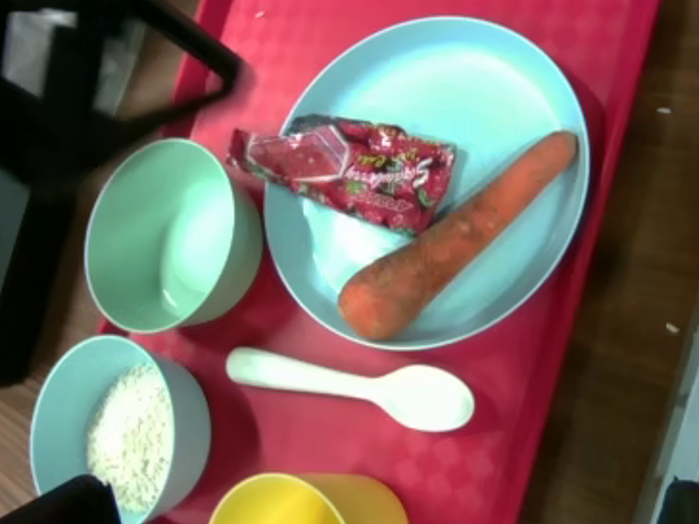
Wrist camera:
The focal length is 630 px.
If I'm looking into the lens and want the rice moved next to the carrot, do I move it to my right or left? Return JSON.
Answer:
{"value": "left"}
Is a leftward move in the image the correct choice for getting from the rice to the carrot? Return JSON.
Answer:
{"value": "no"}
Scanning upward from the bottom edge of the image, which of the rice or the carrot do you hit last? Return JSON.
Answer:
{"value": "the carrot"}
